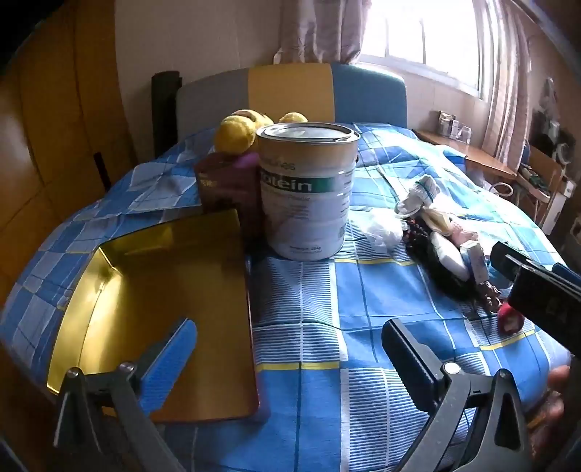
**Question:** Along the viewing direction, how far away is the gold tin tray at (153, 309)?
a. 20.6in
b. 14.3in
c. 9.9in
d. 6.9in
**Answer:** c

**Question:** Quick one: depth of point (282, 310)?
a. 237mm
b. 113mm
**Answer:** a

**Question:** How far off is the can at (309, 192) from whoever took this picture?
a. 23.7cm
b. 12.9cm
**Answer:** a

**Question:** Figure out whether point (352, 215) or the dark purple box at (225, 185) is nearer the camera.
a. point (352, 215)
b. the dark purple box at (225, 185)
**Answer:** b

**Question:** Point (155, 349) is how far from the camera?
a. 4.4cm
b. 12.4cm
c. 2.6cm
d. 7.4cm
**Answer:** d

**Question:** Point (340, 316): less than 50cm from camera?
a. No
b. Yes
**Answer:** b

